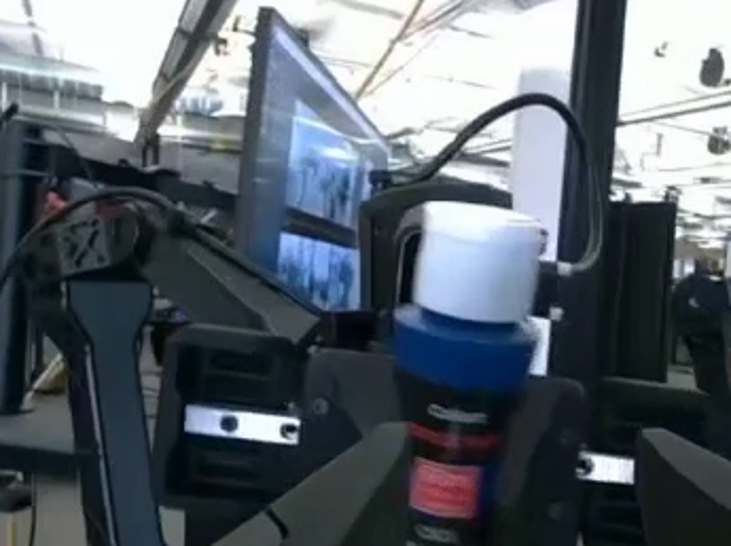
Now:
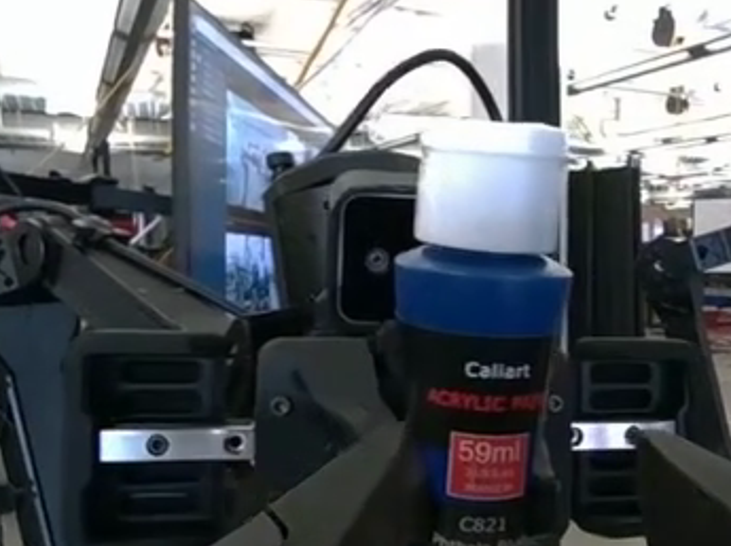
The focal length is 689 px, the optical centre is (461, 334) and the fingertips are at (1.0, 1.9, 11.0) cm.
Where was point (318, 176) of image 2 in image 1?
[410, 193]
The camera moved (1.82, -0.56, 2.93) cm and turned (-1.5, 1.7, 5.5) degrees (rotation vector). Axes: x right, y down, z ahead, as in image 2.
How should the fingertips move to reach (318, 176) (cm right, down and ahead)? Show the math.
In image 1: (410, 193)
Lens distortion: small
With the camera's turn undone = (410, 193) rotated by (1.5, -1.7, -5.5) degrees = (375, 180)
Disparity in x = 375 - 318 = 57 px
Pixels from centre = 375 - 461 = -86 px
Depth = (focal length × move right - pixels from centre × move ahead) / disparity = (689 × 1.82 - (-86) × 2.93) / 57 = (1253.98 - (-251.98)) / 57 = 1505.96 / 57 = 26.4 cm
Right of the camera = (x - centre x) × depth / focal length = (318 - 461) × 26.4 / 689 = -5.5 cm
Down from the camera = (y - centre y) × depth / focal length = (176 - 334) × 26.4 / 689 = -6.1 cm
Offset = (right, down, depth) - fingertips = (-5.5, -6.1, 26.4) - (1.0, 1.9, 11.0) = (-6.5, -8.0, 15.4) cm
Between the fingers? no
